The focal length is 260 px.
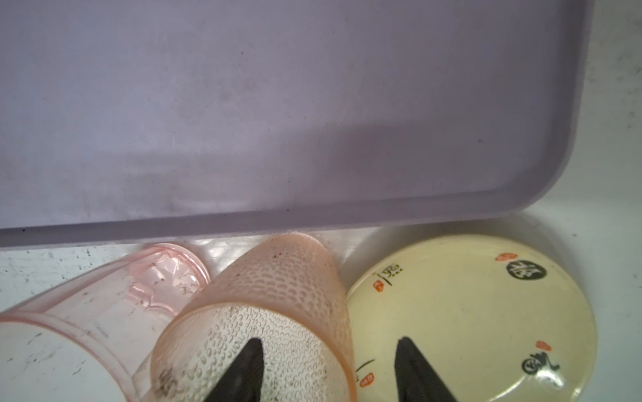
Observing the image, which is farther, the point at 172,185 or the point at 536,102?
the point at 172,185

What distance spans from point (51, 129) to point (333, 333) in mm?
183

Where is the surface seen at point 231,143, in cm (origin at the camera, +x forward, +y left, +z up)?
(14.3, 4.8, 2.9)

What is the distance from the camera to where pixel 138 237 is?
0.516 feet

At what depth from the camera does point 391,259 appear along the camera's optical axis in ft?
0.457

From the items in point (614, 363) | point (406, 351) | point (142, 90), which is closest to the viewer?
point (406, 351)

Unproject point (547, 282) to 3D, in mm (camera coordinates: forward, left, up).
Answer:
(138, -123, -41)

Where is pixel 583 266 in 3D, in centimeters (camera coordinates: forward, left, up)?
(14.6, -15.1, -3.5)

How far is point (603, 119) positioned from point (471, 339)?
0.436 ft

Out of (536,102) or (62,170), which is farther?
(62,170)

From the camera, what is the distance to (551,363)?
0.156m

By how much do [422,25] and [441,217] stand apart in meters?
0.086

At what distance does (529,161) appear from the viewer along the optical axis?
12.9cm

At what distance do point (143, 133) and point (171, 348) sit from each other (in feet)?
0.343

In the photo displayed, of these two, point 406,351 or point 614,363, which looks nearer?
point 406,351

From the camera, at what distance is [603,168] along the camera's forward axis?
0.130m

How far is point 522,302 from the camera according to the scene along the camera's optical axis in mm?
152

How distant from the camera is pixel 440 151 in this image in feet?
0.436

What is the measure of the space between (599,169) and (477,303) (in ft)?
0.299

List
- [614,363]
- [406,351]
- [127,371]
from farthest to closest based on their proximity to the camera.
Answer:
[614,363]
[127,371]
[406,351]

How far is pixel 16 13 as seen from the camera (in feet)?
0.447

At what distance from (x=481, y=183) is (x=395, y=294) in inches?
3.04

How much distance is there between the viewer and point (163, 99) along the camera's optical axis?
0.140 metres
